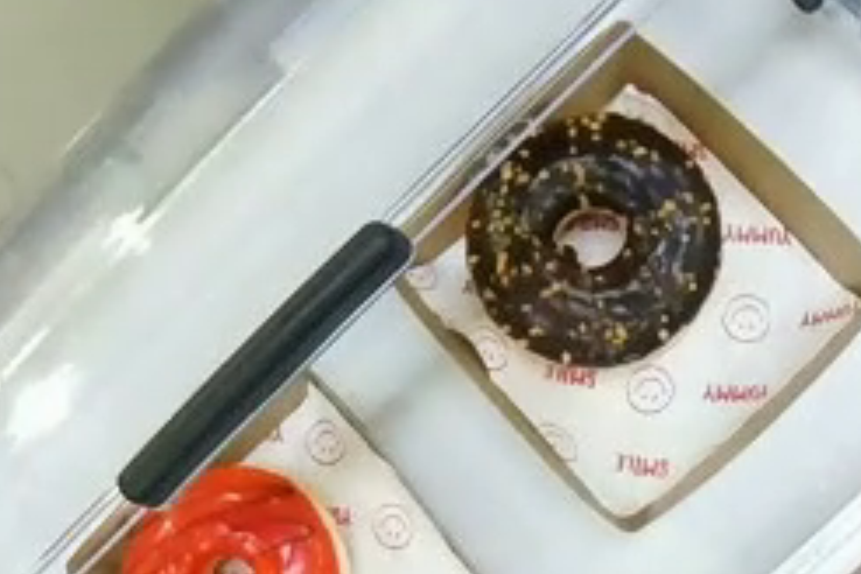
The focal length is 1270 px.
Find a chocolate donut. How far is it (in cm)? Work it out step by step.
Position in the image: (589, 316)
Endpoints: (512, 335), (682, 148)
Size in pixels = √((682 − 512)² + (335 − 148)²) = 253 px
True size ≈ 9.2 cm
Distance from the camera = focal length × true size ÷ size in pixels = 1270 × 9.2 ÷ 253 = 46.2 cm
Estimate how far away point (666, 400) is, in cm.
45.6
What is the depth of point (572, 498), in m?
0.468
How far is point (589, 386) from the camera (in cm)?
46.3
